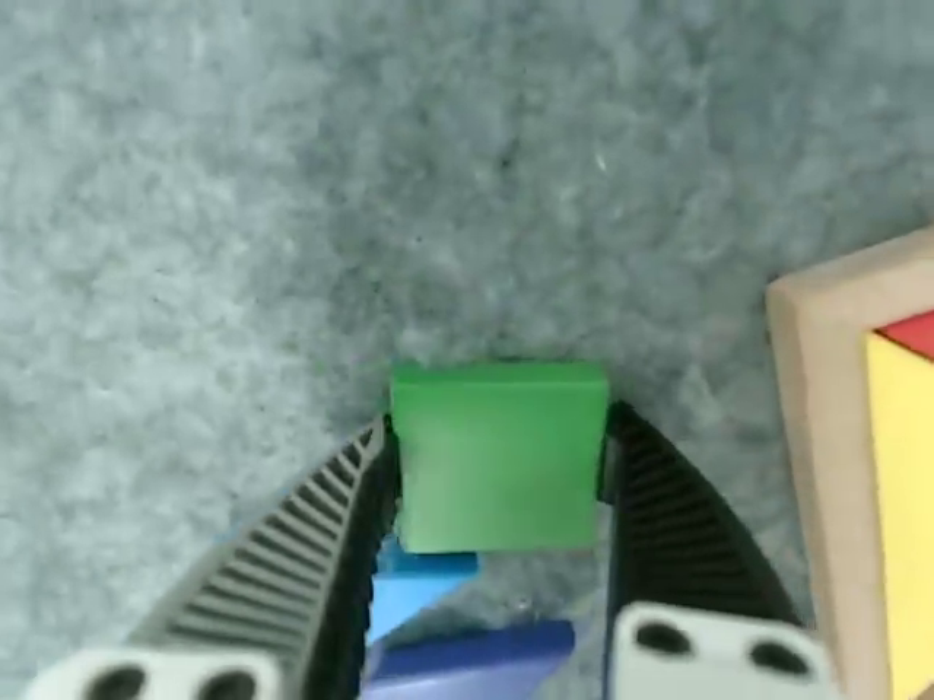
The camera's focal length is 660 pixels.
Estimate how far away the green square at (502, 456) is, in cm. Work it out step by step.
True size ≈ 3.5 cm
Endpoints: (401, 459), (598, 455)
Size in pixels = √((598 - 401)² + (459 - 455)²) = 197 px
Depth = focal length × true size / size in pixels = 660 × 3.5 / 197 = 11.7 cm
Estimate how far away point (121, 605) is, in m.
0.137
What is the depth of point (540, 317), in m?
0.115
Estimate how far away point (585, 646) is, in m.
0.147
